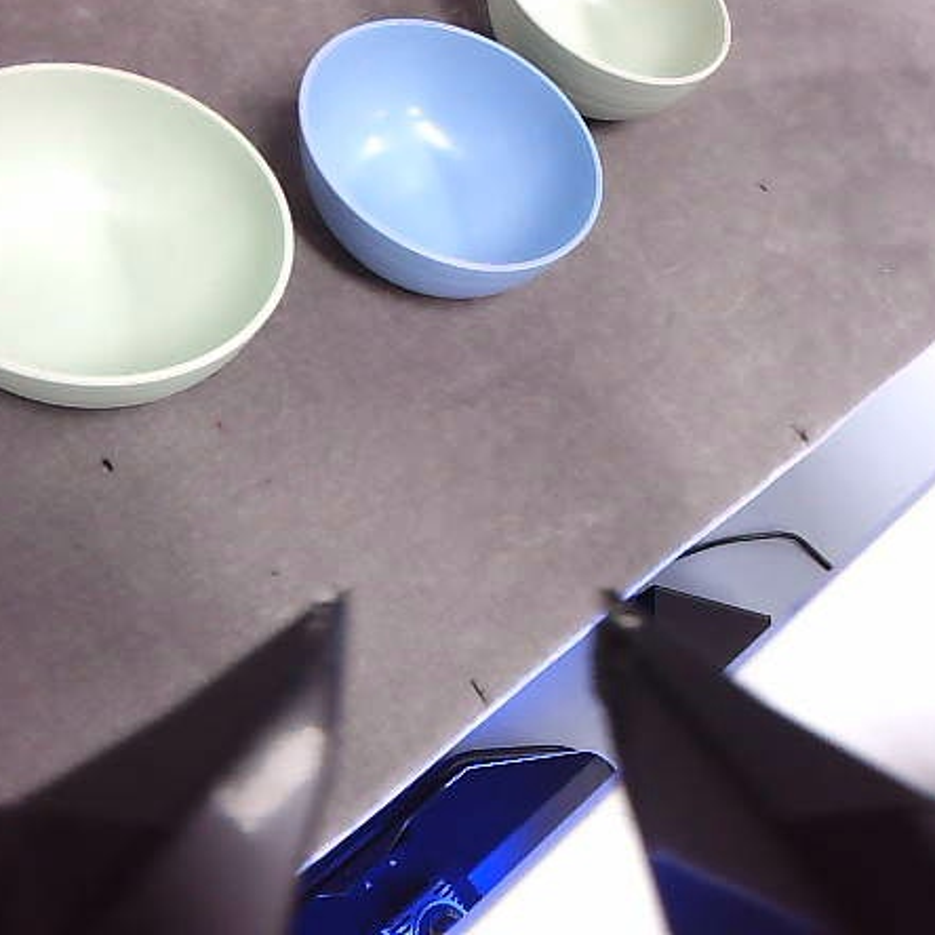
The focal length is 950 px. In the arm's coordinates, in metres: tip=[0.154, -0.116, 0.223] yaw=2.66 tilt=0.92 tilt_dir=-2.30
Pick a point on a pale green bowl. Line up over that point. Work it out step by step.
Pale green bowl: pixel (74, 228)
Where the gripper would land: (263, 855)
Gap right in the picture ≈ -0.097 m
Gap up in the picture ≈ 0.223 m
Picture right, in the arm's axes = (cos(yaw), sin(yaw)) = (cos(2.66), sin(2.66)) = (-0.886, 0.463)
Picture up, in the arm's axes = (-sin(yaw), cos(yaw)) = (-0.463, -0.886)
Move = gap right × picture right + gap up × picture up = -0.097 × (-0.886, 0.463) + 0.223 × (-0.463, -0.886) = (-0.017, -0.242) m
New position = tip + move = (0.154, -0.116) + (-0.017, -0.242) = (0.137, -0.358) m
Distance to move = √((-0.017)² + (-0.242)²) = 0.243 m
Lined up already (within 0.02 m)? 0.243 ≥ 0.02, so no
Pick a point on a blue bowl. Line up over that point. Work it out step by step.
Blue bowl: pixel (453, 171)
Where the gripper would land: (263, 855)
Gap right in the picture ≈ 0.060 m
Gap up in the picture ≈ 0.309 m
Picture right, in the arm's axes = (cos(yaw), sin(yaw)) = (cos(2.66), sin(2.66)) = (-0.886, 0.463)
Picture up, in the arm's axes = (-sin(yaw), cos(yaw)) = (-0.463, -0.886)
Move = gap right × picture right + gap up × picture up = 0.060 × (-0.886, 0.463) + 0.309 × (-0.463, -0.886) = (-0.196, -0.246) m
New position = tip + move = (0.154, -0.116) + (-0.196, -0.246) = (-0.042, -0.362) m
Distance to move = √((-0.196)² + (-0.246)²) = 0.315 m
Lined up already (within 0.02 m)? 0.315 ≥ 0.02, so no
